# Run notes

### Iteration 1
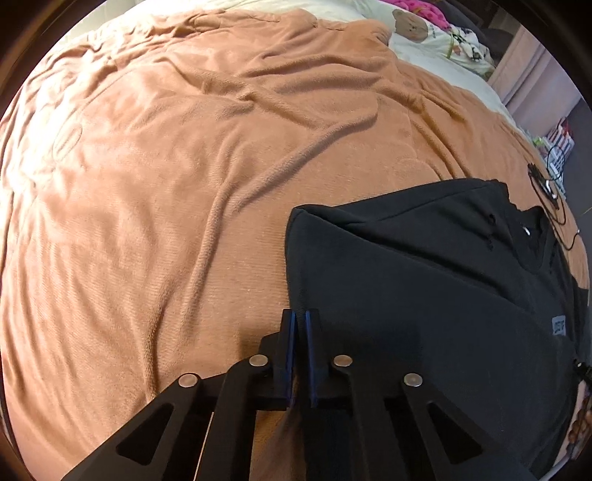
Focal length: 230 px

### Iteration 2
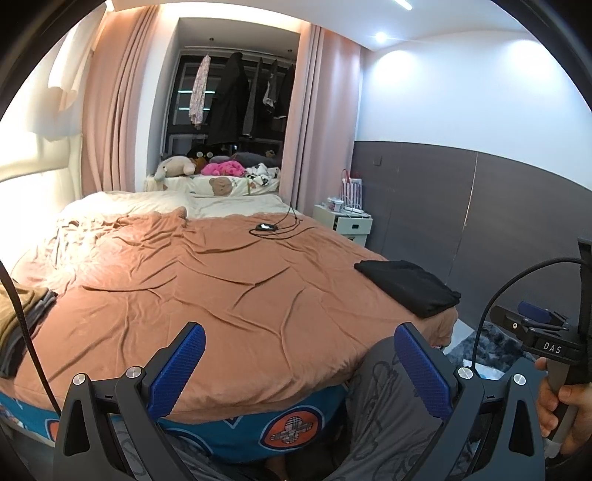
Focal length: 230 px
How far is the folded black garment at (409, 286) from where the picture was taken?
64.1 centimetres
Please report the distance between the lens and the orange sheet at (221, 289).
60.9 centimetres
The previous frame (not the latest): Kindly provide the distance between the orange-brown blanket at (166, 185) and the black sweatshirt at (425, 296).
18.7 centimetres
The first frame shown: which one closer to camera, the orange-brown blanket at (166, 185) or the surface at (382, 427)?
the surface at (382, 427)
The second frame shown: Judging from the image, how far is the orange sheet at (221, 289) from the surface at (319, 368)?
35.4 centimetres
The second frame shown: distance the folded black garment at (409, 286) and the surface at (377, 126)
193.4 centimetres
